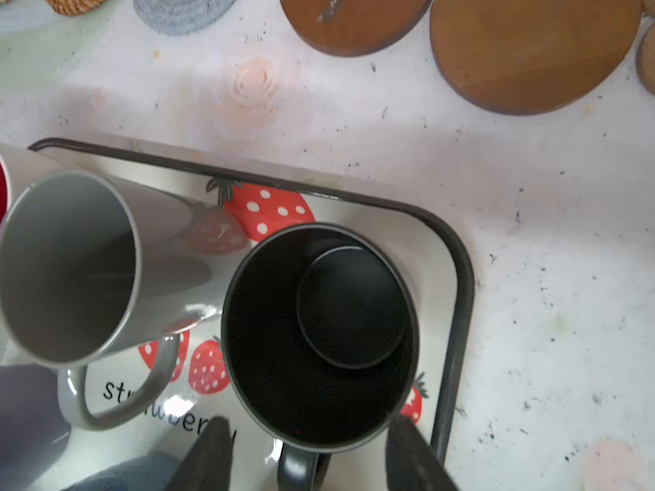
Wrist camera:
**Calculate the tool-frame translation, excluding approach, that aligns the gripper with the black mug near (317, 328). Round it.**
right 0.01 m, down 0.08 m

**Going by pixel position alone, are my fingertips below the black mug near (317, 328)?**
yes

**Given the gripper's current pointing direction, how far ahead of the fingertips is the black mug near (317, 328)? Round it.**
0.12 m

